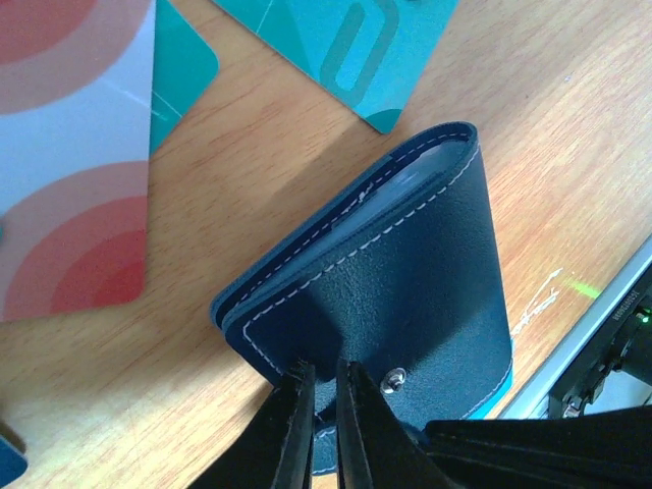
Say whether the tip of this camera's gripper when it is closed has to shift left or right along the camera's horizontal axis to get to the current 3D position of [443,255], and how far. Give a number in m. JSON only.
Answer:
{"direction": "right", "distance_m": 0.029}

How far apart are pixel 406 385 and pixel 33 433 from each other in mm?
89

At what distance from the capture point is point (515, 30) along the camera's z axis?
4.45 inches

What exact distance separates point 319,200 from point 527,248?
0.404ft

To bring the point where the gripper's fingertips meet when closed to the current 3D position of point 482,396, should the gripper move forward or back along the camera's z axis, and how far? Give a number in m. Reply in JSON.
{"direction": "forward", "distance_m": 0.047}

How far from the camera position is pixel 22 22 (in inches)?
2.02

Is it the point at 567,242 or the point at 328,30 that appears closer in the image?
the point at 328,30

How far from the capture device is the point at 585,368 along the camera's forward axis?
29.6 centimetres

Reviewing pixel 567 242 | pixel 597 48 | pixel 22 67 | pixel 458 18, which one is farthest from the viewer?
pixel 567 242

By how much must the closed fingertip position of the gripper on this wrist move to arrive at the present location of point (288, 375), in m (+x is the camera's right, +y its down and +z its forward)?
(-0.008, -0.006, -0.013)

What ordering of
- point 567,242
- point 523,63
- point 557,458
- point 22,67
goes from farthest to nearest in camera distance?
point 567,242, point 523,63, point 557,458, point 22,67

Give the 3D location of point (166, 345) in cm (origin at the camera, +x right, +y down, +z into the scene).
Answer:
(-3.3, 2.2, 8.5)

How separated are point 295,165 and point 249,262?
0.078ft

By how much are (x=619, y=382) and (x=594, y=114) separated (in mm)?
294

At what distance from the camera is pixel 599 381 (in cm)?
31.2

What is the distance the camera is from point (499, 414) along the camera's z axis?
0.26 m

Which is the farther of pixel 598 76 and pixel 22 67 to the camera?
pixel 598 76

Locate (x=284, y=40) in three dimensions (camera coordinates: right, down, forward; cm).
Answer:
(-0.7, -3.7, 7.3)

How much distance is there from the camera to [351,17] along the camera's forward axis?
8.0 cm

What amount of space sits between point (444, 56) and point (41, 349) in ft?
0.36

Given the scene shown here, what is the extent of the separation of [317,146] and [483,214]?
0.153 ft

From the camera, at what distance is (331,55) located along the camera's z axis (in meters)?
0.08

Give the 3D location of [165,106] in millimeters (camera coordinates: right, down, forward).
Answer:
(-26, -22, 66)

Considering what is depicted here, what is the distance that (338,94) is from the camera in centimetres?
8.5

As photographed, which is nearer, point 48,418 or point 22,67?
point 22,67

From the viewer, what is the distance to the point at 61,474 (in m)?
0.08

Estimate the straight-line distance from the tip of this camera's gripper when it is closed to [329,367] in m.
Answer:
0.004
